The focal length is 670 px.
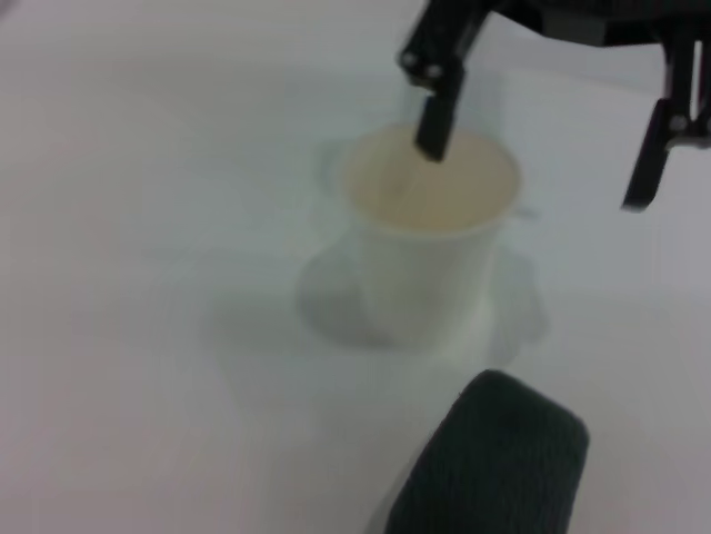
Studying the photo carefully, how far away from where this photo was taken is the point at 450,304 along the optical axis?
0.271m

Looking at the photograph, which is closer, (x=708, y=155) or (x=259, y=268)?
(x=259, y=268)

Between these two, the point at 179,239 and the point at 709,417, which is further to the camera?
the point at 179,239

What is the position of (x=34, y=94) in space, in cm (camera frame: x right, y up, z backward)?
(-20.3, 11.4, -44.3)

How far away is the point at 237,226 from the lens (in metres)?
0.356

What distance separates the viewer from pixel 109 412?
279 millimetres

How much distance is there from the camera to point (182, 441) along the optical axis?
27.0cm

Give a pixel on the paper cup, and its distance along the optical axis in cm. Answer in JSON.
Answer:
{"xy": [428, 239], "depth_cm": 23.1}

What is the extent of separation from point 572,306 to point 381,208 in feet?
0.357

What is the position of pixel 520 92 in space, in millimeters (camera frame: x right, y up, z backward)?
(112, 115, -443)

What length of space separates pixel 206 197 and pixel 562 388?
0.685ft

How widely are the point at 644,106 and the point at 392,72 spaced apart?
0.162 meters

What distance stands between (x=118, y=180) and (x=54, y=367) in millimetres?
127

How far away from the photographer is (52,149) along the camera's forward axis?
40.2cm

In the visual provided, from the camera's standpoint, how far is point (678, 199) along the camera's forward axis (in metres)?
0.368

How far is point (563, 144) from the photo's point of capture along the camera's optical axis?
1.323 ft

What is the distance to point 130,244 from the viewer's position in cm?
34.7

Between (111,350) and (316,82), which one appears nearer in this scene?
(111,350)
